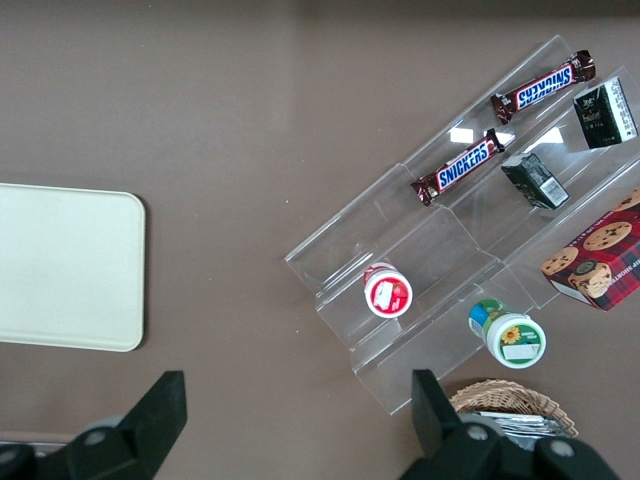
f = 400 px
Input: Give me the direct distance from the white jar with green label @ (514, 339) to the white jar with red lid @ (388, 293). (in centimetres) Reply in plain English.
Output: Straight line: 12.3 centimeters.
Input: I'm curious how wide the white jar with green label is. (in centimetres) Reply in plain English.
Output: About 4.7 centimeters across.
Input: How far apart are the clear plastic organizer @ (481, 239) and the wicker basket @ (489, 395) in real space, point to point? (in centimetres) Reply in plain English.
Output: Around 23.4 centimeters, point to point.
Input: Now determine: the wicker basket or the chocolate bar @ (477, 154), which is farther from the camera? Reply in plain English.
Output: I'd go with the wicker basket.
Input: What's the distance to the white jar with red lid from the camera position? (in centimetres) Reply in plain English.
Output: I'd estimate 40.8 centimeters.
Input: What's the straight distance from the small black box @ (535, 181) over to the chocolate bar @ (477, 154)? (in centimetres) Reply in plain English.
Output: I'd say 7.6 centimeters.
